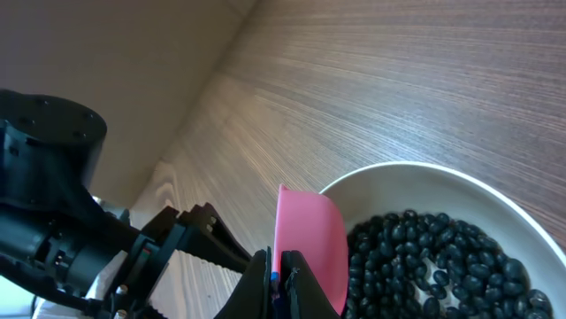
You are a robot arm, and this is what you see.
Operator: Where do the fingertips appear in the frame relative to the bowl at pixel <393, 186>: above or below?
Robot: In the frame, the fingertips are below the bowl at pixel <393, 186>.
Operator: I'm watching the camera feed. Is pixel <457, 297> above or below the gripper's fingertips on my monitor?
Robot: Pixel <457, 297> appears below the gripper's fingertips in the image.
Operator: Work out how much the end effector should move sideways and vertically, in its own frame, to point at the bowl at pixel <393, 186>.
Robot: It's 7.7 cm to the right and 2.7 cm down.
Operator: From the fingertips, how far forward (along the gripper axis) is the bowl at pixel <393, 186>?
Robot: 9.8 cm more.
